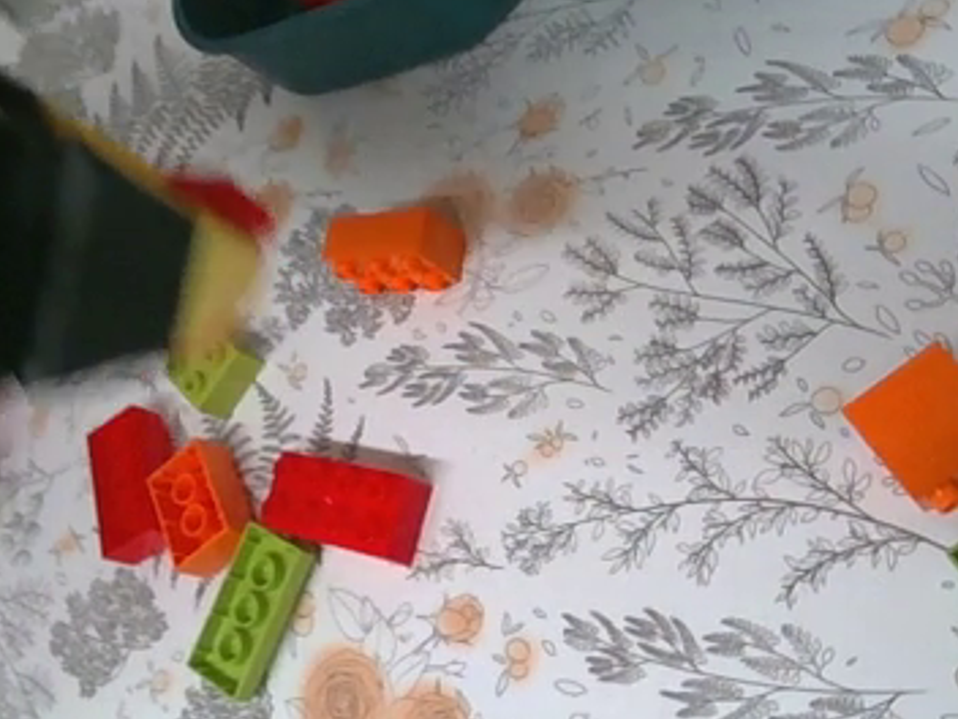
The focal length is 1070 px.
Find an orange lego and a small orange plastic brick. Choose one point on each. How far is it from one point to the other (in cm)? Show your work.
Orange lego: pixel (932, 423), depth ≈ 28.6 cm
Small orange plastic brick: pixel (200, 497), depth ≈ 44.3 cm
Difference in the image plane ≈ 23.3 cm
Depth difference = 44.3 − 28.6 = 15.7 cm
Straight-line distance = √(difference in the image plane² + depth difference²) = √(23.3² + 15.7²) = 28.1 cm
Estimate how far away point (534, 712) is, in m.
0.353
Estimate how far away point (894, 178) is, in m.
0.339
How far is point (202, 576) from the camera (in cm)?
44.3
